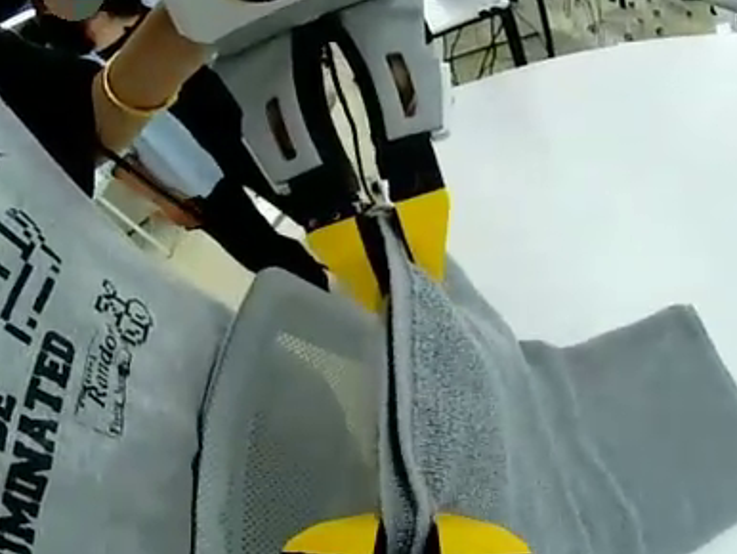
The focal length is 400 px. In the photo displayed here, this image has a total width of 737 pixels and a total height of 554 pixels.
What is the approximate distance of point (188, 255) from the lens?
251.6 centimetres

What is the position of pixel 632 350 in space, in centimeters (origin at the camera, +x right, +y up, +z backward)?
(20.6, -5.1, -26.3)

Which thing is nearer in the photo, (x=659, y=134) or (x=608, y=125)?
(x=659, y=134)

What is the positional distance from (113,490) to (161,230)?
10.593 feet

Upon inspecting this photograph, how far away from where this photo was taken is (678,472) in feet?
0.638

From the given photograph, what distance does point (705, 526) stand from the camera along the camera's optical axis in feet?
0.537

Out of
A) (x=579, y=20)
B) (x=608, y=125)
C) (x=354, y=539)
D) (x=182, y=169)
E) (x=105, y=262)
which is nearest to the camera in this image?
(x=354, y=539)

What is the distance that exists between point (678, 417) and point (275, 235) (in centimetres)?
115.9

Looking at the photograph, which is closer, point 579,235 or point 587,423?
point 587,423

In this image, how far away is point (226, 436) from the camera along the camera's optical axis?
0.226 m

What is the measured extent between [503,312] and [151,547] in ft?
1.099

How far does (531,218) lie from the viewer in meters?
0.418

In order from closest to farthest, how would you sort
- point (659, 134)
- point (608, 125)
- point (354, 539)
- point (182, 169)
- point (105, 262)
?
1. point (354, 539)
2. point (105, 262)
3. point (659, 134)
4. point (608, 125)
5. point (182, 169)

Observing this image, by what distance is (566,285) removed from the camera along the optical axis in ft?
1.147

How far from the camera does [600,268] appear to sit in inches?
13.53

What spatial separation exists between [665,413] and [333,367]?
26.5cm

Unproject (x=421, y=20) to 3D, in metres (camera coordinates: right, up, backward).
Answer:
(0.017, 0.097, -0.129)

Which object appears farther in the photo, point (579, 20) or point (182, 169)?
point (579, 20)

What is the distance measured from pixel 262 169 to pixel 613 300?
1.034 ft

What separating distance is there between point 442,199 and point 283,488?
8.22 inches

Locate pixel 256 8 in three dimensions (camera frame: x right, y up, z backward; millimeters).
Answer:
(-37, 89, -108)

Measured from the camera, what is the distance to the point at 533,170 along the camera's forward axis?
0.464m

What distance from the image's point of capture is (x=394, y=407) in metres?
0.120
